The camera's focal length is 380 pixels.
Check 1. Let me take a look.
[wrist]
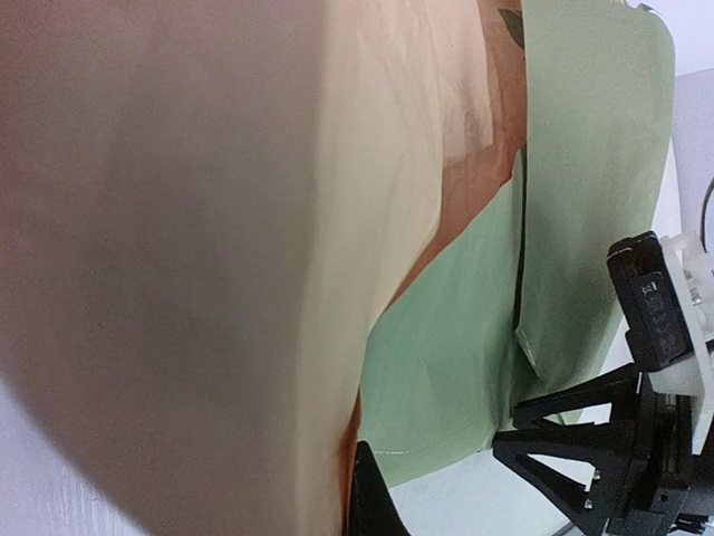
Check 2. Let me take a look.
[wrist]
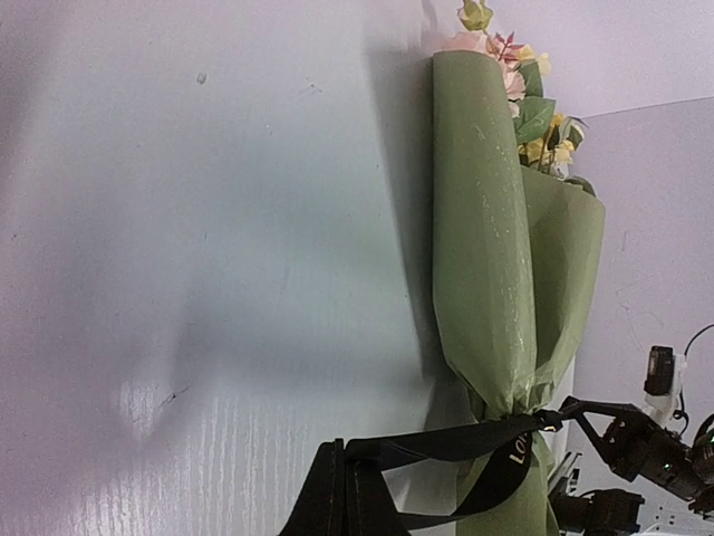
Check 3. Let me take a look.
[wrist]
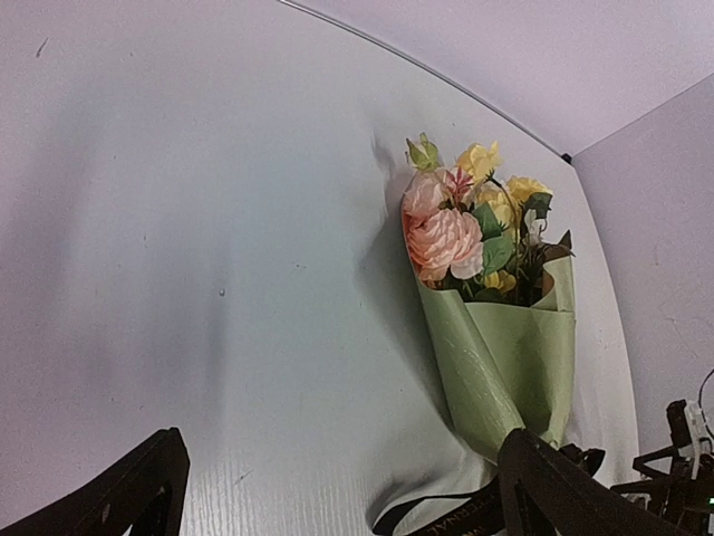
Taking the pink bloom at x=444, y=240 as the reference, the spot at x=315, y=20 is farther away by 12 cm.
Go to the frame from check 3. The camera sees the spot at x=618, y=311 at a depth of 64 cm.
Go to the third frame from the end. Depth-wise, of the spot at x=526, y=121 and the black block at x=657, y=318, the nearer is the black block at x=657, y=318.
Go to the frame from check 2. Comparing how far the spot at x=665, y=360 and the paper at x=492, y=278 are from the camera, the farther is the spot at x=665, y=360.
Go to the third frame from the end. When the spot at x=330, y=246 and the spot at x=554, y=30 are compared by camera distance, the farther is the spot at x=554, y=30.
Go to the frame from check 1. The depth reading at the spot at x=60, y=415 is 9 cm.
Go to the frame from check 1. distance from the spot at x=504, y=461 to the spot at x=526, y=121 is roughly 19 cm
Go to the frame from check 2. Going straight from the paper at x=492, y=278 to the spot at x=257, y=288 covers 12 cm.
